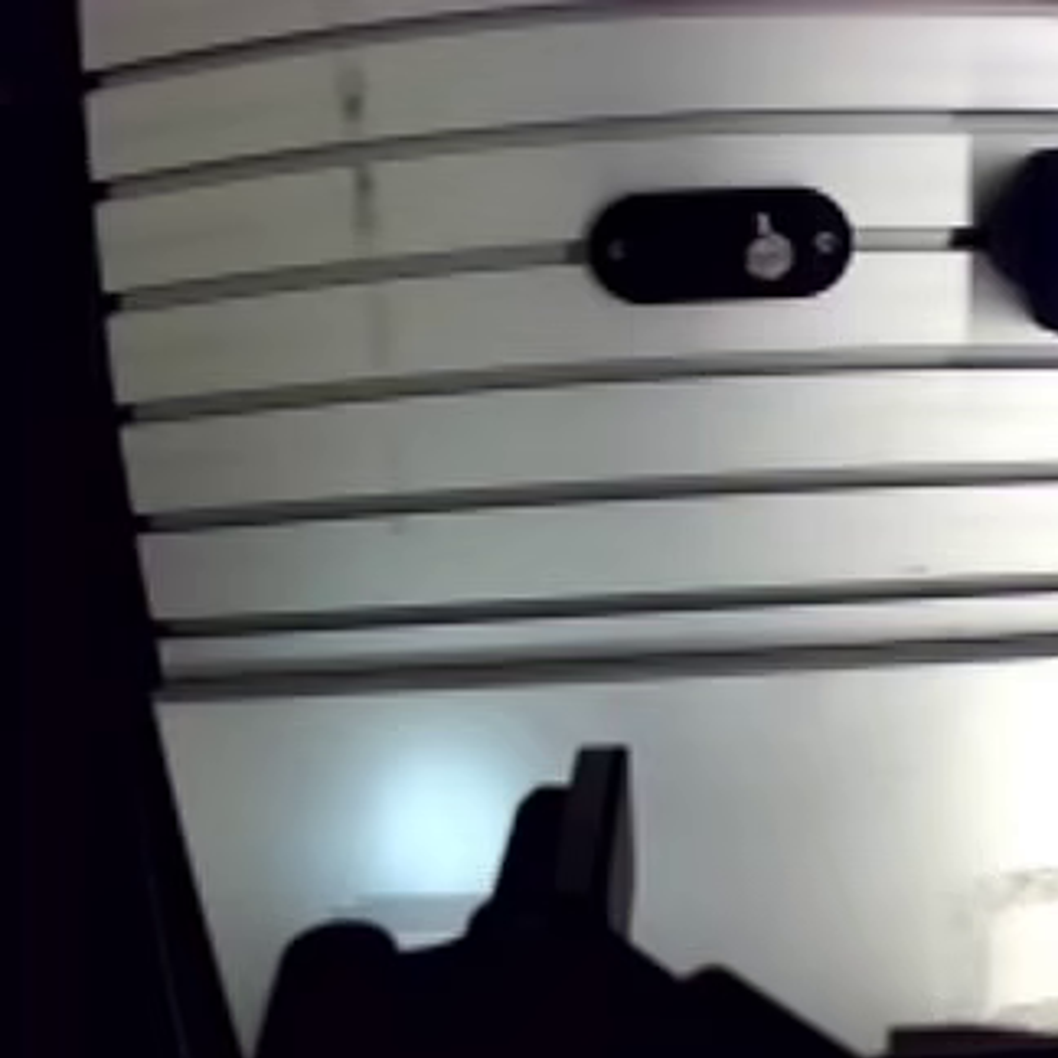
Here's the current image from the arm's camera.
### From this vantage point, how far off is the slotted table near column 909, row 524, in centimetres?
Estimated at 52.9 cm.

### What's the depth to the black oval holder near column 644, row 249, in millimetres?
It's about 478 mm away.

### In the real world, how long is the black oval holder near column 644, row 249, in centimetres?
close to 10.7 cm

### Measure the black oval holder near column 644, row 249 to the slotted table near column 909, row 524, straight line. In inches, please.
Somewhere around 6.3 in.

